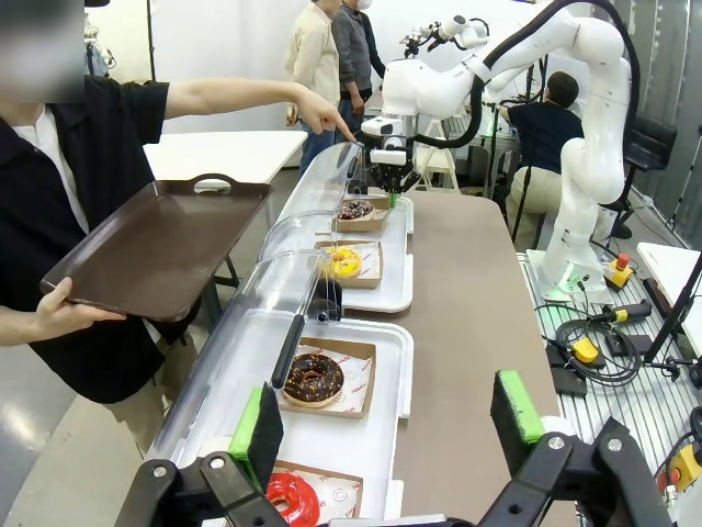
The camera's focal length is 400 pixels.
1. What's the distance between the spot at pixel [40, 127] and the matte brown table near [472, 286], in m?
Roughly 0.822 m
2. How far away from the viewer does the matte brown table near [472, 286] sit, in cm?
Roughly 78.8 cm
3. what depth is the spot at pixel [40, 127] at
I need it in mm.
Roughly 420 mm
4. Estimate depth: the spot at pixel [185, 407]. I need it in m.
Roughly 0.503 m
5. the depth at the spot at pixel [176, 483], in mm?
Roughly 84 mm
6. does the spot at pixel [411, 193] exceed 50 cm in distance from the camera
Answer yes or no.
Yes
